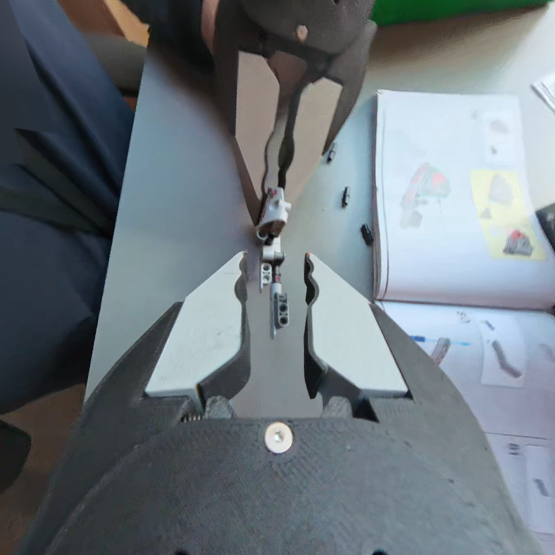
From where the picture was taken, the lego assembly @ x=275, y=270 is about 16.3 cm away.
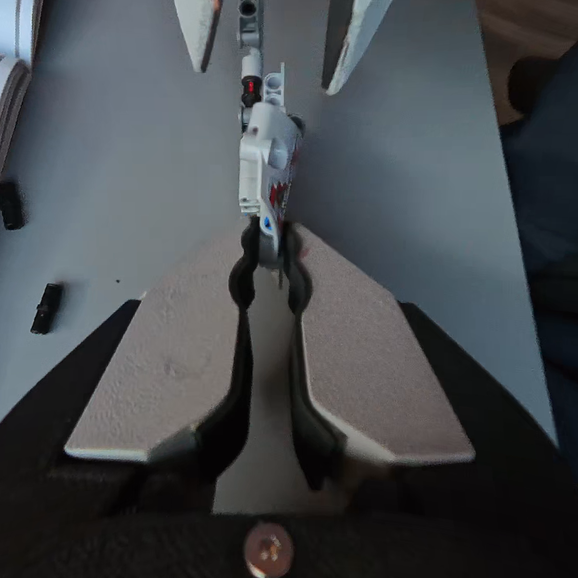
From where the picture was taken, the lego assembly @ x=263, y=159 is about 10.9 cm away.
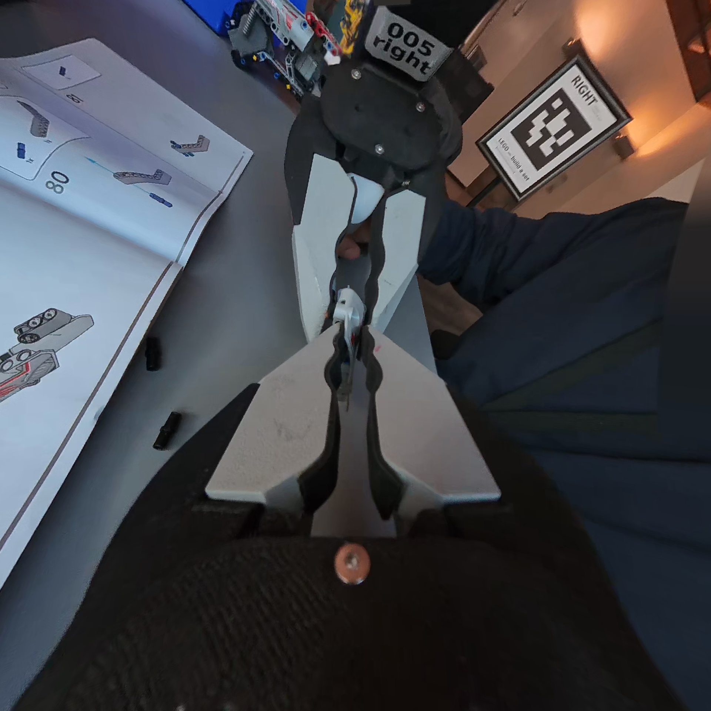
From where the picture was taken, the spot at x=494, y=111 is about 410.1 cm away.
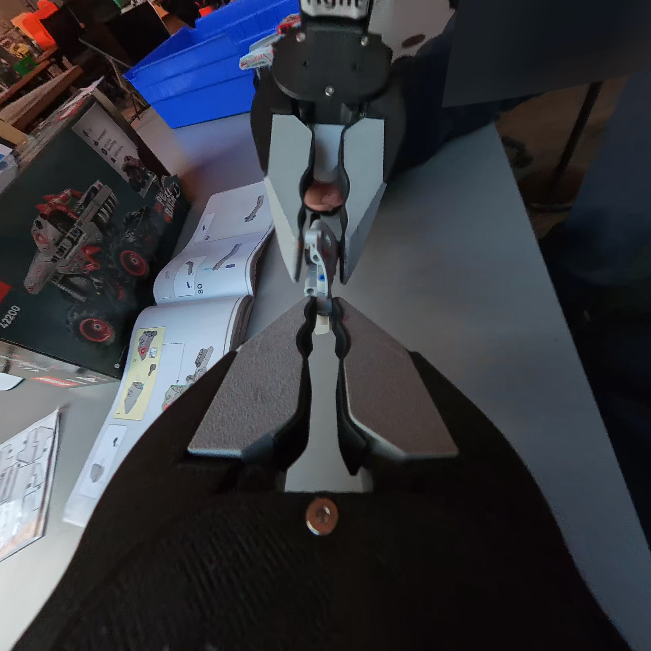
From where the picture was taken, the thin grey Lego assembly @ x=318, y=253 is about 12.9 cm away.
